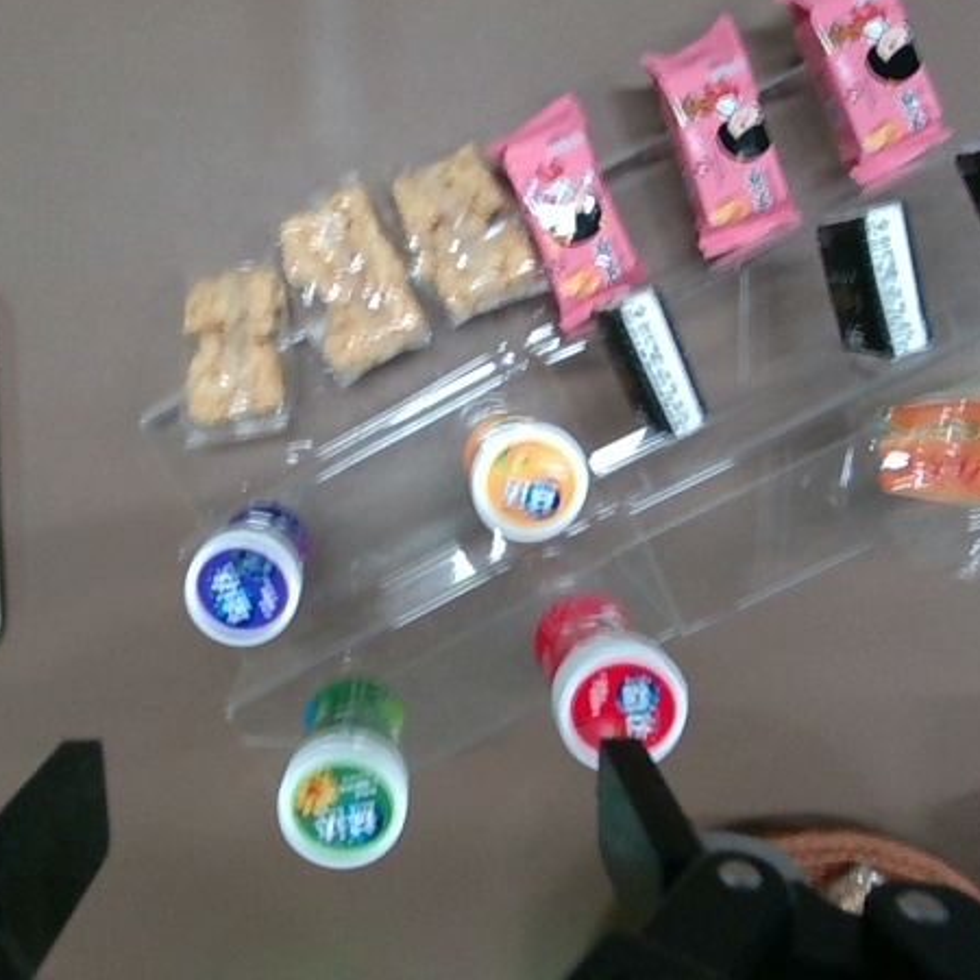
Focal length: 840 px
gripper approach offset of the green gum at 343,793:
18.7 centimeters
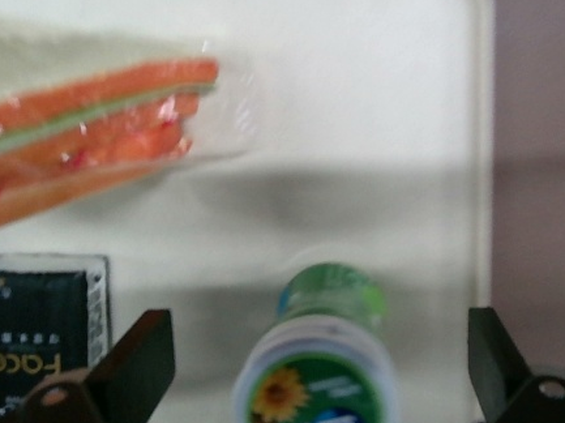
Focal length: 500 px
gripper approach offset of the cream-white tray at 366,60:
9.3 centimeters
